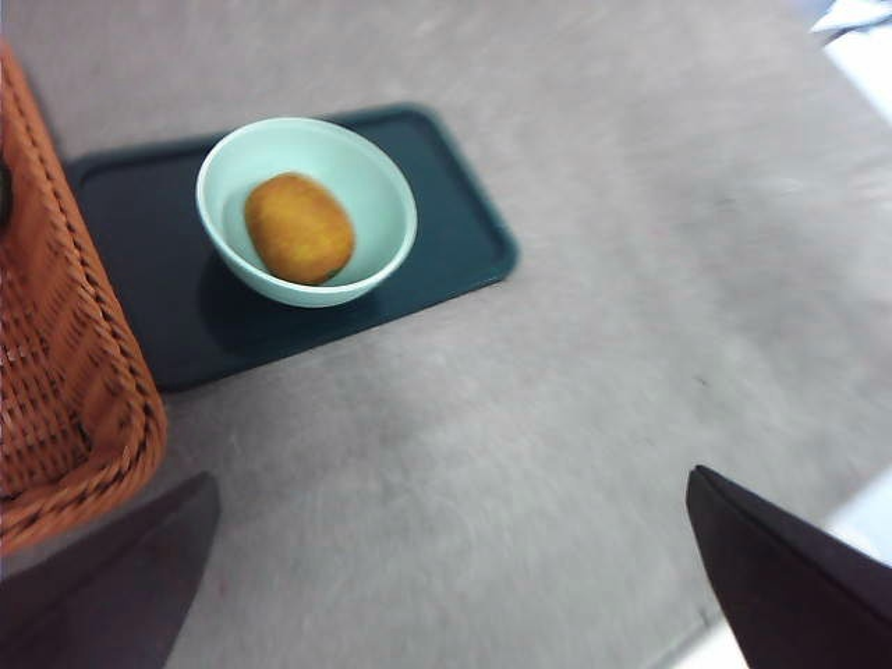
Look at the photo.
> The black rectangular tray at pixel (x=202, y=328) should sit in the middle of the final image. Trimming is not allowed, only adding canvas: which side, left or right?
left
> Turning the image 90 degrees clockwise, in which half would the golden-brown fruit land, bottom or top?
top
